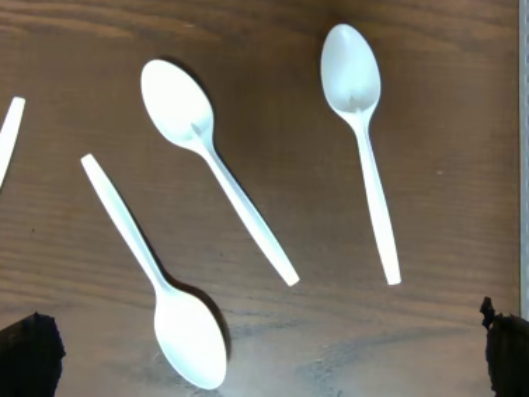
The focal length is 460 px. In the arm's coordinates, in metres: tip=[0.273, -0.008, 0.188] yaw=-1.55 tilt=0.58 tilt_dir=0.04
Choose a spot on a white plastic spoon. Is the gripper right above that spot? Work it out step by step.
White plastic spoon: pixel (351, 75)
Where the gripper would land: (270, 270)
Gap right in the picture ≈ 0.052 m
Gap up in the picture ≈ 0.126 m
Picture right, in the arm's axes = (cos(yaw), sin(yaw)) = (cos(-1.55), sin(-1.55)) = (0.021, -1.000)
Picture up, in the arm's axes = (-sin(yaw), cos(yaw)) = (1.000, 0.021)
Move = gap right · picture right + gap up · picture up = 0.052 · (0.021, -1.000) + 0.126 · (1.000, 0.021) = (0.127, -0.049) m
New position = tip + move = (0.273, -0.008) + (0.127, -0.049) = (0.400, -0.057) m
Distance to move = √(0.127² + (-0.049)²) = 0.136 m
Lined up (within 0.02 m)? 0.136 ≥ 0.02, so no
